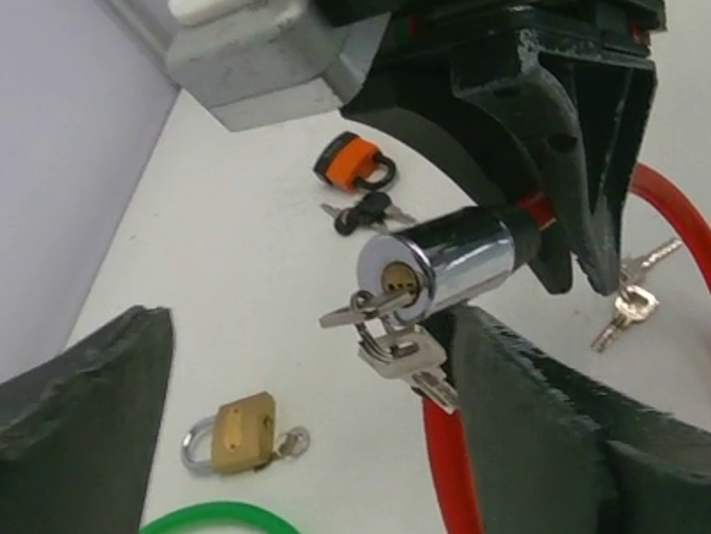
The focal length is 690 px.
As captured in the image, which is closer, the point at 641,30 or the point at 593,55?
the point at 593,55

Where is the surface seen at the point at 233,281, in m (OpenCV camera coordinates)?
(-0.102, 0.012, 0.574)

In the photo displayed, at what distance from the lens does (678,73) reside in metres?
0.450

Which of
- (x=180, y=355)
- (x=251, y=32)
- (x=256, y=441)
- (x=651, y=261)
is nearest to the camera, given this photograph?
(x=251, y=32)

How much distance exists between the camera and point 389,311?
16.9 centimetres

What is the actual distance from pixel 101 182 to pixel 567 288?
0.634 metres

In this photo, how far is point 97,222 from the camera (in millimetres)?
755

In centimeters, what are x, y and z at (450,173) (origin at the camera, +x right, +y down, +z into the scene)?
(3.1, -3.0, 22.7)

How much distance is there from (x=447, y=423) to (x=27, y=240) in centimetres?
60.3

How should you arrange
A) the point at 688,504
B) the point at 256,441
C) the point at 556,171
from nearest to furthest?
the point at 688,504
the point at 556,171
the point at 256,441

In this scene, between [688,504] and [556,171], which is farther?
[556,171]

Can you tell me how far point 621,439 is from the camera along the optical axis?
0.082m

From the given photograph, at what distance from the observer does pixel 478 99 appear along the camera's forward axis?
0.585ft

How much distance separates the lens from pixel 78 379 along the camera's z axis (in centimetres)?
9.8

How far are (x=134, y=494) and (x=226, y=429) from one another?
343 millimetres

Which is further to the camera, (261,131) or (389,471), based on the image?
(261,131)

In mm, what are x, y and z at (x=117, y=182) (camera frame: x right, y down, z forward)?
(-278, -99, 788)

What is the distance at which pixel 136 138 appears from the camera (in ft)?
2.718

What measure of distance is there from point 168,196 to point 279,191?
0.168 m

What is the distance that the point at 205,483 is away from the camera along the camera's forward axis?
46.2 cm

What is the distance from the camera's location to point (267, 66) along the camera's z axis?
137mm

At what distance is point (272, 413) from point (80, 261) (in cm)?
37.2

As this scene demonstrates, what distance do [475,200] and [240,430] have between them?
27.5 centimetres
